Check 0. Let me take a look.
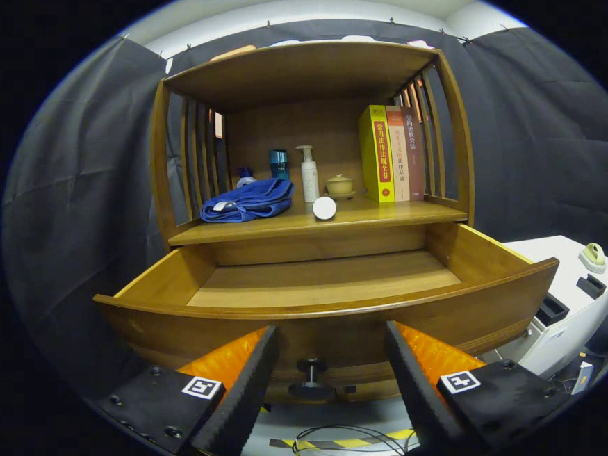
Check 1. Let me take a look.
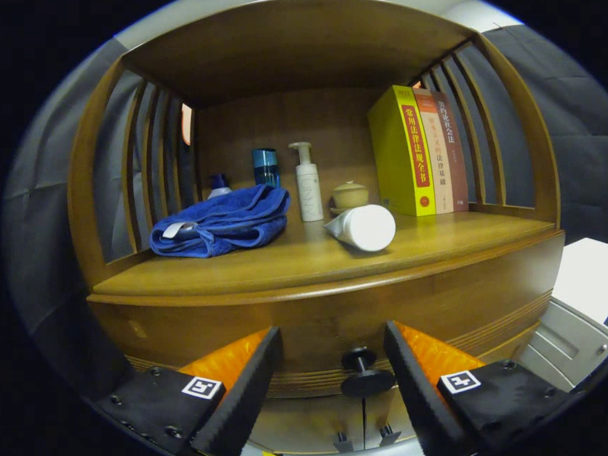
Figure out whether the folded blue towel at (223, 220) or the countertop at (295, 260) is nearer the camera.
The countertop
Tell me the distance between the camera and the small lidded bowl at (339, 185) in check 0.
Around 59.2 cm
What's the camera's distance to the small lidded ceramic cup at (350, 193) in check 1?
Around 41.4 cm
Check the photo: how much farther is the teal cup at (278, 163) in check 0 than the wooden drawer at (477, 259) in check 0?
Around 35.1 cm
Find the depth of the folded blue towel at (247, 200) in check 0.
Around 45.6 cm
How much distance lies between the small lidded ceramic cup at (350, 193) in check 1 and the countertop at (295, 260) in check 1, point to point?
Around 26.9 cm
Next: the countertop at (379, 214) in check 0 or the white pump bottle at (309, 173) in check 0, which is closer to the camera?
The countertop
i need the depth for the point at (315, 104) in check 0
Around 59.8 cm
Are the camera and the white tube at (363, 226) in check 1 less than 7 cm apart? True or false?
False
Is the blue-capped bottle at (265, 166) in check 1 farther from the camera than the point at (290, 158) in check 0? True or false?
False
